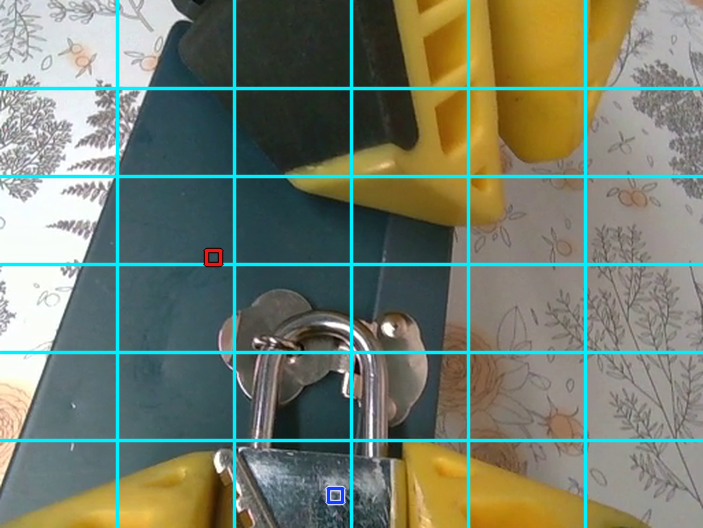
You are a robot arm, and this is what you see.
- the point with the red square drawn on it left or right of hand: left
